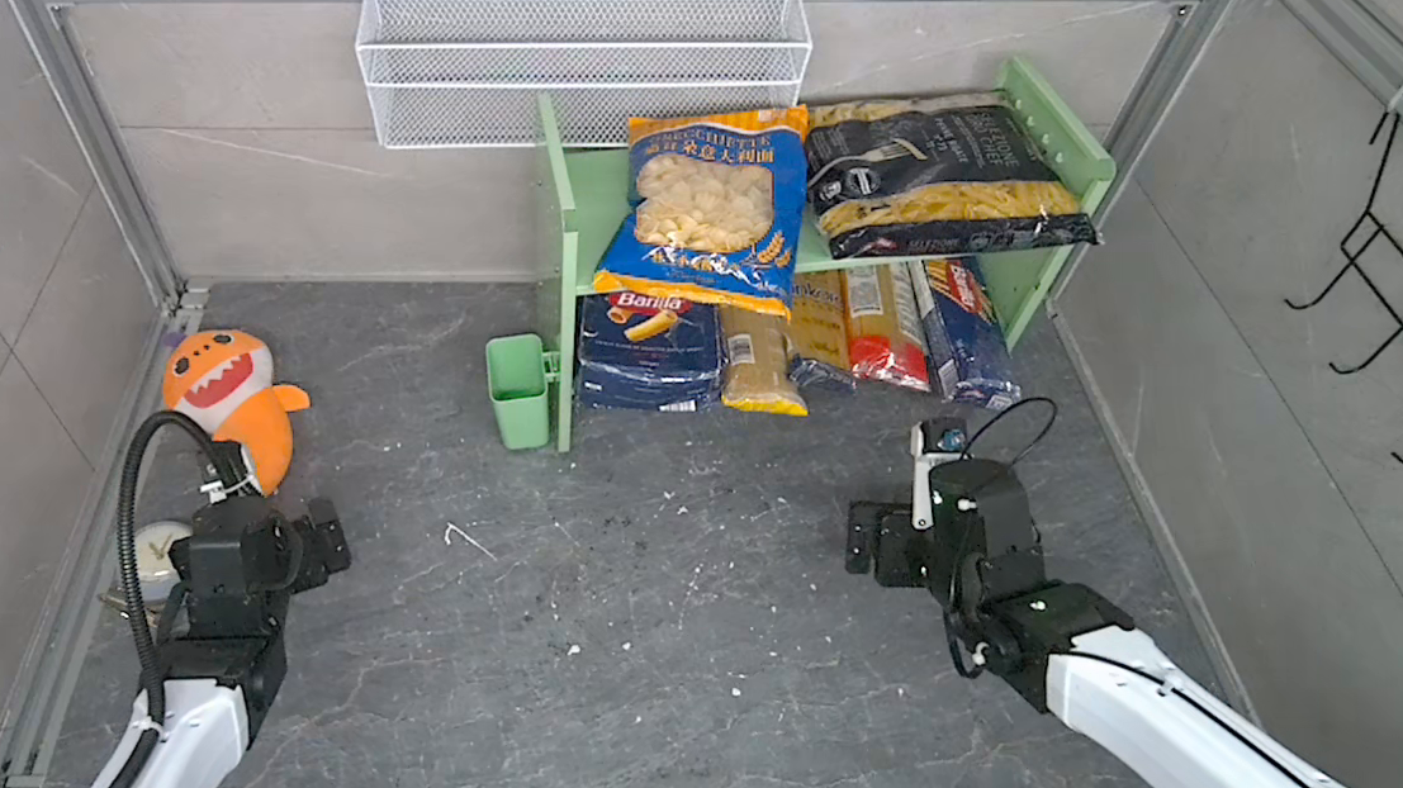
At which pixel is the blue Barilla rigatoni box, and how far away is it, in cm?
(633, 350), 92.0 cm
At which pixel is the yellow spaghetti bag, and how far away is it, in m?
(758, 342), 0.961 m
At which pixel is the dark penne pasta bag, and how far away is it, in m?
(899, 174), 0.857 m
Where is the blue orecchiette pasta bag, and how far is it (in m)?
(712, 212), 0.825 m
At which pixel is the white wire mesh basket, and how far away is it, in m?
(494, 46), 0.935 m
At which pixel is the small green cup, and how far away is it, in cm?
(524, 369), 103.2 cm
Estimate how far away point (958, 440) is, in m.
0.74
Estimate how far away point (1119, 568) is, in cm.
96.9
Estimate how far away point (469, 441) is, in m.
1.07
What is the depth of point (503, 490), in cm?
102.8
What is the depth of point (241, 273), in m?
1.28
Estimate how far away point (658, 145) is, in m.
0.88
